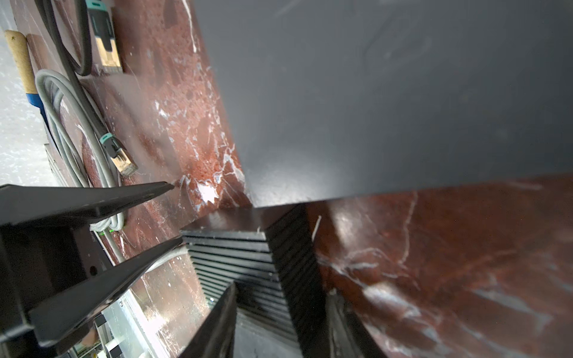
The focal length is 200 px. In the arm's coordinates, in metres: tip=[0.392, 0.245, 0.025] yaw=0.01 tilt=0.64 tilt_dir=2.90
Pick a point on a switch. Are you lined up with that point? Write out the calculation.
Switch: at (236, 248)
Where the gripper would land if lowered straight down: (277, 295)
Gap right in the image: about -0.014 m
Gap up in the image: about 0.025 m
Image right, in the arm's axes = (cos(yaw), sin(yaw)) = (cos(0.01), sin(0.01)) = (1.000, 0.010)
Image up, in the arm's axes = (-sin(yaw), cos(yaw)) = (-0.010, 1.000)
Move = gap right * image right + gap up * image up = -0.014 * (1.000, 0.010) + 0.025 * (-0.010, 1.000) = (-0.014, 0.025) m
Target = tip + move = (0.392, 0.245) + (-0.014, 0.025) = (0.378, 0.270) m
Length of the move = sqrt((-0.014)^2 + 0.025^2) = 0.029 m
Lined up (within 0.02 m)? 0.029 >= 0.02, so no
